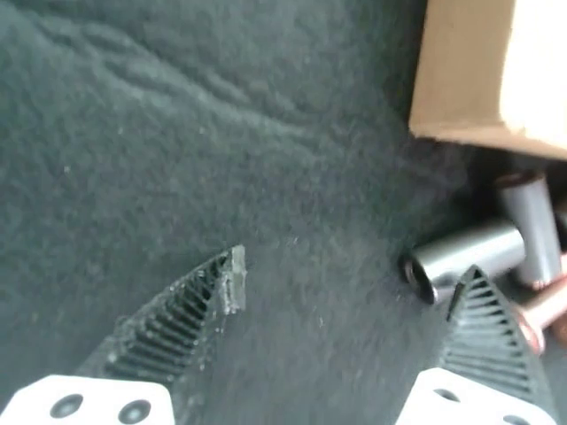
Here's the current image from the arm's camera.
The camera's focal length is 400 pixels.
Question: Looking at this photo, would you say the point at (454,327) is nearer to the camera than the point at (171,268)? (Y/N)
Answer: Y

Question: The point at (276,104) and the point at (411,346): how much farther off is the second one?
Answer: 2.0cm farther.

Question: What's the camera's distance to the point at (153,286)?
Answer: That's 12.1cm.

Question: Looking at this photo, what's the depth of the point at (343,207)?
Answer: 12.9cm.

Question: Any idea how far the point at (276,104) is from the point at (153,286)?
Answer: Somewhere around 6.6cm.

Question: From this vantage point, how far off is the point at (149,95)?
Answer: Approximately 11.3cm.

